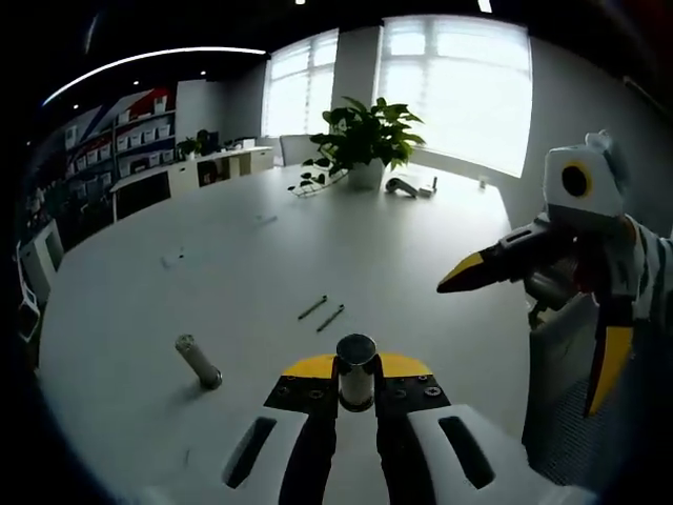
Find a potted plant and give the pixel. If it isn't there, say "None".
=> (x=363, y=133)
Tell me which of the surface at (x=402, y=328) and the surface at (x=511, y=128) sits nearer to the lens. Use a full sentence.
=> Between the surface at (x=402, y=328) and the surface at (x=511, y=128), the one closer to the camera is the surface at (x=402, y=328).
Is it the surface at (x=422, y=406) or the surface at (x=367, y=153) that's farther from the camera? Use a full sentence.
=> Between the surface at (x=422, y=406) and the surface at (x=367, y=153), the greater distance from the camera belongs to the surface at (x=367, y=153).
